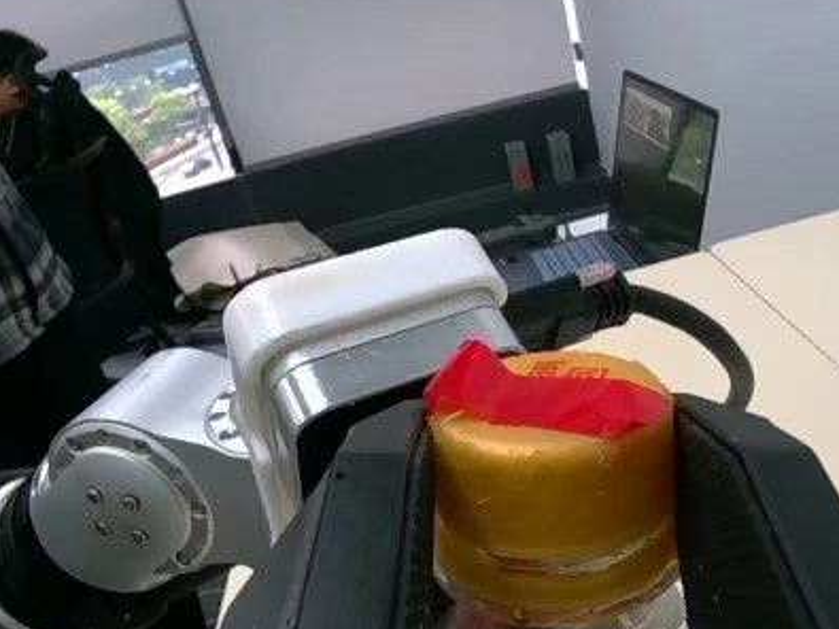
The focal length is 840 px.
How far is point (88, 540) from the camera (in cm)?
24.3
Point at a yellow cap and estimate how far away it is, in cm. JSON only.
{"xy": [551, 519], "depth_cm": 8.7}
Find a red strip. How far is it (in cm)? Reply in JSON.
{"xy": [476, 385], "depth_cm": 10.0}
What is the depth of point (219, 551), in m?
0.239
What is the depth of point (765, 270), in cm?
63.5
